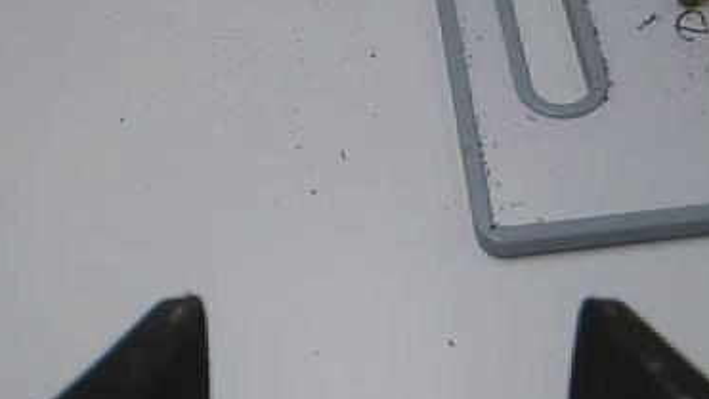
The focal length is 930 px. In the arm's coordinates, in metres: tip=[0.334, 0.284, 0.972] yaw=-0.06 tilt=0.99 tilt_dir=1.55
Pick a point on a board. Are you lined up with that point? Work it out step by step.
Board: at (652, 151)
Where the gripper would land if lowered vertically: below the image
Offset right in the image ≈ 0.099 m
Offset up in the image ≈ 0.173 m
Image right, in the arm's axes = (cos(yaw), sin(yaw)) = (cos(-0.06), sin(-0.06)) = (0.998, -0.060)
Image up, in the arm's axes = (-sin(yaw), cos(yaw)) = (0.060, 0.998)
Move = offset right * image right + offset up * image up = 0.099 * (0.998, -0.060) + 0.173 * (0.060, 0.998) = (0.109, 0.167) m
Target = tip + move = (0.334, 0.284) + (0.109, 0.167) = (0.443, 0.451) m
Length of the move = sqrt(0.109^2 + 0.167^2) = 0.199 m
Lined up (within 0.02 m)? 0.199 >= 0.02, so no
